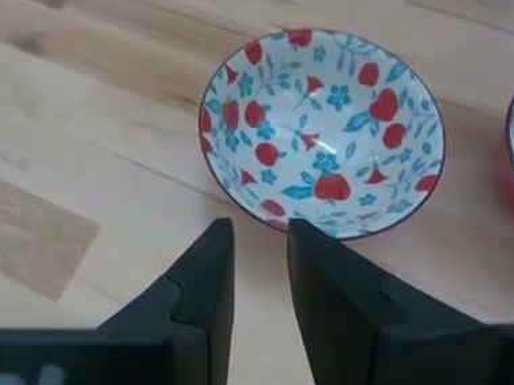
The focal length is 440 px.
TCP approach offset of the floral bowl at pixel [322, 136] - 156mm.
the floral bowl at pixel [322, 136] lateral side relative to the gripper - Right.
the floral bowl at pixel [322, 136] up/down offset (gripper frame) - 25mm down.
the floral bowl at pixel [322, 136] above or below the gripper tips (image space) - Above.
